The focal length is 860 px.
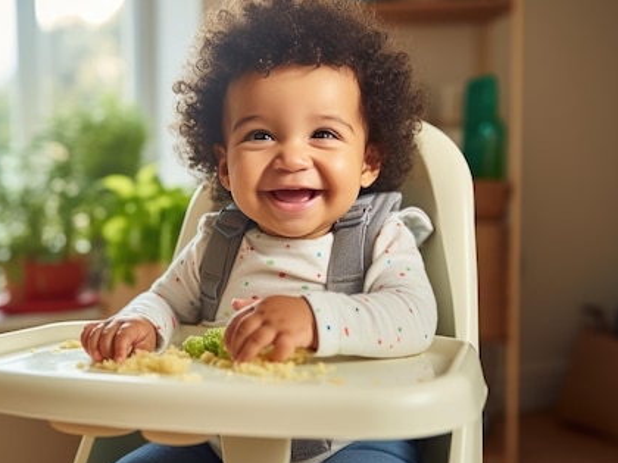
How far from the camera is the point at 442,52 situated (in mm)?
2461

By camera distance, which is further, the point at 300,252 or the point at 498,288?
the point at 498,288

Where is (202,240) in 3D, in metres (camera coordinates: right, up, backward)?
(-0.13, -0.01, -1.04)

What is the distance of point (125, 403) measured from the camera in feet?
2.06

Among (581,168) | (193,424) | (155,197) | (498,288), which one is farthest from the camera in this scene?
(581,168)

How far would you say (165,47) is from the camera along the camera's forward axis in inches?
92.4

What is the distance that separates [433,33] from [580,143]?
62 centimetres

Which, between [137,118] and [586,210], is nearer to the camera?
[137,118]

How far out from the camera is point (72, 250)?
208cm

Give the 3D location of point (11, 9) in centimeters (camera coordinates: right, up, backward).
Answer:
(-79, 59, -224)

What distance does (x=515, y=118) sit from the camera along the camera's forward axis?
2098mm

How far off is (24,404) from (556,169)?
2266mm

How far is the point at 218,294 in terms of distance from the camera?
3.23 ft

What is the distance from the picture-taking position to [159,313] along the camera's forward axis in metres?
0.93

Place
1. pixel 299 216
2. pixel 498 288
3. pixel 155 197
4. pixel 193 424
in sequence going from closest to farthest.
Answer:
pixel 193 424
pixel 299 216
pixel 155 197
pixel 498 288

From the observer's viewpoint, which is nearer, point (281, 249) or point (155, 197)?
point (281, 249)

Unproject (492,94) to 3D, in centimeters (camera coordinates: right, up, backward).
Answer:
(46, 34, -216)

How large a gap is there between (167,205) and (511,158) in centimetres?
89

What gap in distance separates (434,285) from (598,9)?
1.95 m

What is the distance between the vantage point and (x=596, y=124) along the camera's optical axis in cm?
271

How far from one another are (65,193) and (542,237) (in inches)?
57.6

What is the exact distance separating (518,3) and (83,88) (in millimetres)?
1181

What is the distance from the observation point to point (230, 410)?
2.00 ft
